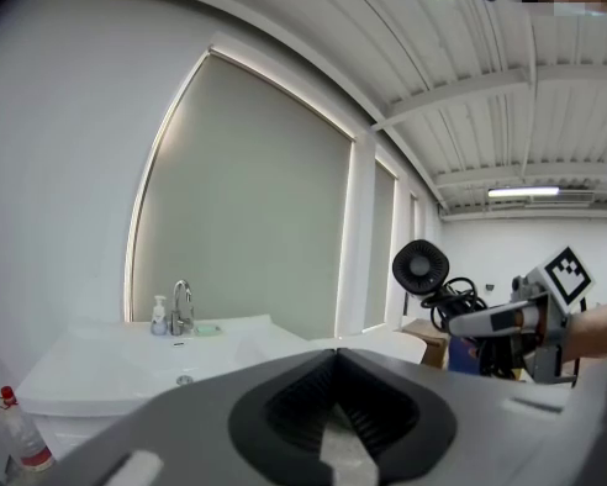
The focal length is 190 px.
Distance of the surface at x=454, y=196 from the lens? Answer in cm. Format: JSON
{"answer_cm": 296.0}
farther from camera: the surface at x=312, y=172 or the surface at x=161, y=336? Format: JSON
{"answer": "surface at x=312, y=172"}
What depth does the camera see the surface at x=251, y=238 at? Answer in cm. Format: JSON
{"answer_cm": 115.9}
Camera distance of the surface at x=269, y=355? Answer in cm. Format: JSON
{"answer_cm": 66.4}
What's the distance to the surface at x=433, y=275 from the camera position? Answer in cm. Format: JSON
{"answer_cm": 19.2}
